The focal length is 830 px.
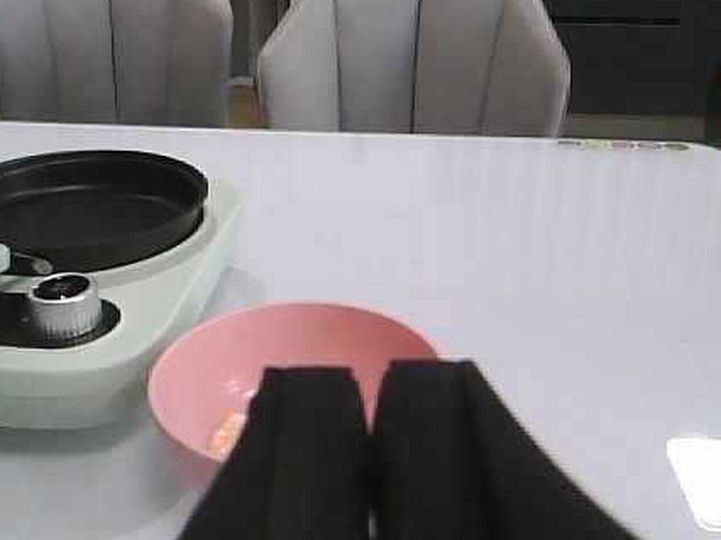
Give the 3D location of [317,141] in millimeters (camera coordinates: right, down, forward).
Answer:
(-46, -137, 879)

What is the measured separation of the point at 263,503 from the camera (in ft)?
0.277

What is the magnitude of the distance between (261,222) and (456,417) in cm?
58.5

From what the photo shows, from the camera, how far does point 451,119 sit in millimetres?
1329

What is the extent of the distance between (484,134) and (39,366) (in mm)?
1018

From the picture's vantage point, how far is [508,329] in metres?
0.535

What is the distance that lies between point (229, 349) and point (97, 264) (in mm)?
98

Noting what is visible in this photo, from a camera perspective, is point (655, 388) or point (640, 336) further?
point (640, 336)

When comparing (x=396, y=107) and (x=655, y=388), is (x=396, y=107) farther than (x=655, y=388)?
Yes

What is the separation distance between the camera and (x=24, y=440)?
425 millimetres

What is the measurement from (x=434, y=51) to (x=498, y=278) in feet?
2.646

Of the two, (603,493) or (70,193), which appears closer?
(603,493)

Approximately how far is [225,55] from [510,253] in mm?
1192

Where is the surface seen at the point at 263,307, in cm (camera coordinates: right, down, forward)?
(-4.9, 1.9, 42.5)

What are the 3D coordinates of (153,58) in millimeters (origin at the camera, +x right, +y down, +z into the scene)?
(-441, -449, 1740)

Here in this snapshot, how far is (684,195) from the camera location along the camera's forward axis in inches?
29.76

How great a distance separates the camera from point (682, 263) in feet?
2.063

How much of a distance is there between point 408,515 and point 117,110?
1.822 m

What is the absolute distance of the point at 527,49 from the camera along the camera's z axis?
4.022 feet

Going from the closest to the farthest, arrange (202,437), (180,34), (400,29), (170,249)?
(202,437) < (170,249) < (400,29) < (180,34)

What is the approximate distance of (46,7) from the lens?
5.459ft

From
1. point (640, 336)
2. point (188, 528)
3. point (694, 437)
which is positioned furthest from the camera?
point (640, 336)

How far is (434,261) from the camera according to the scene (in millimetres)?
621
